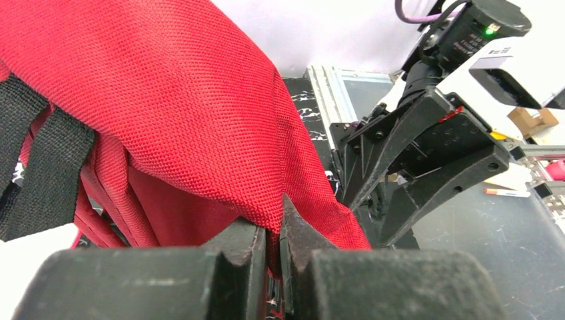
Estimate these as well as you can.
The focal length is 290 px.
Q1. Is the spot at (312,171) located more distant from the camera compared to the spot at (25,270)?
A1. No

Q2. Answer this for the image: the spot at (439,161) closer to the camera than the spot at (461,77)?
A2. No

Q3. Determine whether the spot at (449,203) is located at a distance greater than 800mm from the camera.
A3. No

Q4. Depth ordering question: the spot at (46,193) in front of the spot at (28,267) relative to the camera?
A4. Yes

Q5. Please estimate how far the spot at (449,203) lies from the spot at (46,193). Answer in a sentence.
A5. That's roughly 683mm.

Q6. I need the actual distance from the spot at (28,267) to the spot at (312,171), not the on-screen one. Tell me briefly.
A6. Around 383mm.

